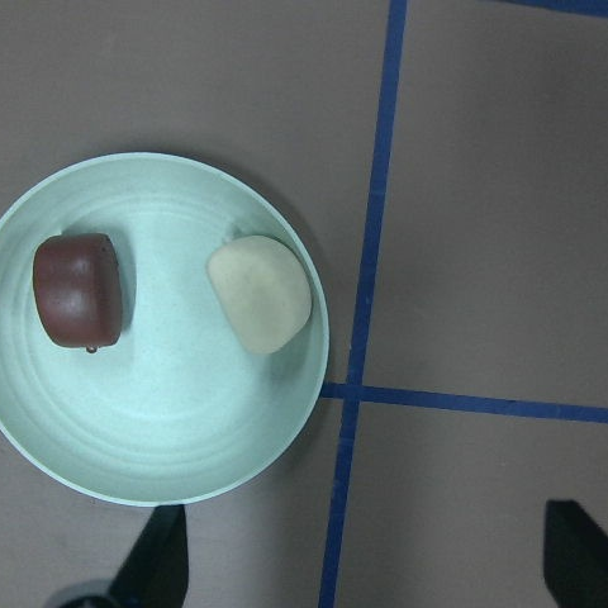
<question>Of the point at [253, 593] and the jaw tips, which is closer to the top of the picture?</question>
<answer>The jaw tips are closer to the top edge than the point at [253, 593].</answer>
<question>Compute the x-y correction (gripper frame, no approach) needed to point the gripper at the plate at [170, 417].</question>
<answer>Shift 10.1 cm left and 3.1 cm down.</answer>
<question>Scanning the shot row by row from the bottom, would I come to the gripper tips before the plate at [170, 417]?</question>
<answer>Yes.</answer>
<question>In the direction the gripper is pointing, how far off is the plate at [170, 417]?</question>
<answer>Roughly 19.5 cm.</answer>
